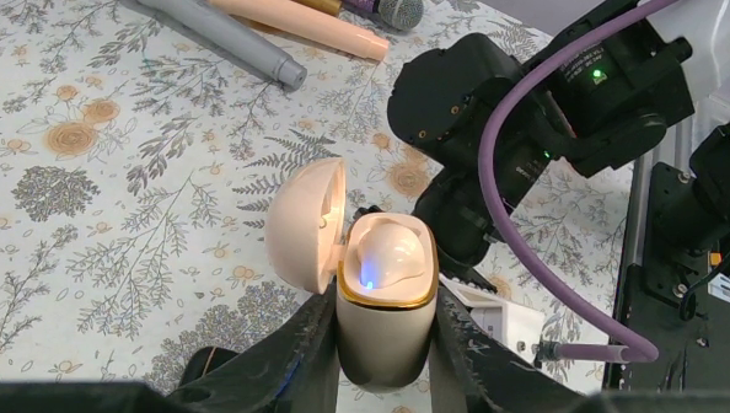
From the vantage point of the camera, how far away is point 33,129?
48.2 cm

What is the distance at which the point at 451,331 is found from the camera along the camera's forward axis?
0.10 metres

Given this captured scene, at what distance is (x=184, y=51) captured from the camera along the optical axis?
580 mm

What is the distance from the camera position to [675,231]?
543 millimetres

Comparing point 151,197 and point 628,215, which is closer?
point 151,197

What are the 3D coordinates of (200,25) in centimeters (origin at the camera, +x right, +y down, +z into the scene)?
(-17.4, -19.2, 57.8)

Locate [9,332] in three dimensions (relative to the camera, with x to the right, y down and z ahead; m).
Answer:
(-0.251, 0.089, 0.378)

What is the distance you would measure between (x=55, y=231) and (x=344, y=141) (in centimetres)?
27.1

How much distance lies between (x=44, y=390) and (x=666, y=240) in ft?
2.05

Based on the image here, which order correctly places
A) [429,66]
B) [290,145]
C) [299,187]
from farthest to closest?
[290,145] → [429,66] → [299,187]

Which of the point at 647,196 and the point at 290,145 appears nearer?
the point at 290,145

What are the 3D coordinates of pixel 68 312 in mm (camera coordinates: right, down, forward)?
(-218, 79, 394)

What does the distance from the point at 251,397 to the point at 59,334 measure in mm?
379

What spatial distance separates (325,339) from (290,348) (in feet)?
0.05

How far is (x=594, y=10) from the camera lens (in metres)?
0.30

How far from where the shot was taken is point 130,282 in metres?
0.42

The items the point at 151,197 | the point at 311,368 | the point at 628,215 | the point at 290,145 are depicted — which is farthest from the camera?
the point at 628,215

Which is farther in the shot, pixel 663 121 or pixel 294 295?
pixel 294 295

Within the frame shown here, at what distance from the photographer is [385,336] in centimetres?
11.1

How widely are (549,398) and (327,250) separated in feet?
0.19

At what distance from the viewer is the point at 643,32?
28.8 cm

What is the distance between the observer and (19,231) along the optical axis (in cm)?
42.4

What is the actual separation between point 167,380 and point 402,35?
1.619 feet
